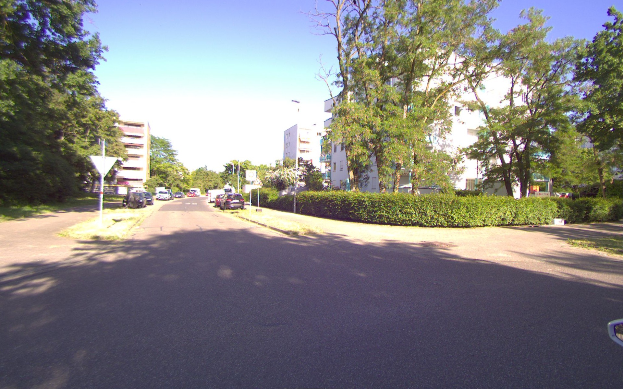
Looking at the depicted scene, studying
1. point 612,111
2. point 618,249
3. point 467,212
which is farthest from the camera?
point 612,111

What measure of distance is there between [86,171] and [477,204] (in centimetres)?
3938

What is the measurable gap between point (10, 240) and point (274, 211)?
52.9 ft

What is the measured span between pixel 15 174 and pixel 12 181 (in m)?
1.93

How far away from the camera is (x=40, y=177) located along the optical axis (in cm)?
2266

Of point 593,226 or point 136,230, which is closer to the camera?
point 136,230

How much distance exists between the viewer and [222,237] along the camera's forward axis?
36.1ft

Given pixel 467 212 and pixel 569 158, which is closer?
pixel 467 212

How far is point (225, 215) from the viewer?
21.4 meters

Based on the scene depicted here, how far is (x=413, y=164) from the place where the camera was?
20.9 meters

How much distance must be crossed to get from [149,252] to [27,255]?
2.61 metres

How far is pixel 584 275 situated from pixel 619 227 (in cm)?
1528

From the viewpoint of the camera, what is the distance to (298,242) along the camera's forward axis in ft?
33.5

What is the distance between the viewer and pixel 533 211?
17867 millimetres

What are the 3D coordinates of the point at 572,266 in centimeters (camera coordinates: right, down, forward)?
(630, 164, 779)

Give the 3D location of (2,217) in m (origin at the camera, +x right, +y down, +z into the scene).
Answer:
(-13.04, 0.83, 13.39)

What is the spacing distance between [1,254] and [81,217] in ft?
29.2

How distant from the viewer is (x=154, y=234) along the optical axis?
37.9 ft

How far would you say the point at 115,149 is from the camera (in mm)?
37330

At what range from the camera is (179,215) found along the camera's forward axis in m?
19.7

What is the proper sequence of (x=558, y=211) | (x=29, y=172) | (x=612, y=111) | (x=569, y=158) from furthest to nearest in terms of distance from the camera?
1. (x=569, y=158)
2. (x=29, y=172)
3. (x=558, y=211)
4. (x=612, y=111)

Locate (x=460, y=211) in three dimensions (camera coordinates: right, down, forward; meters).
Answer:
(7.03, 0.66, 15.36)

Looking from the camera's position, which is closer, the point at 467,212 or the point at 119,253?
the point at 119,253
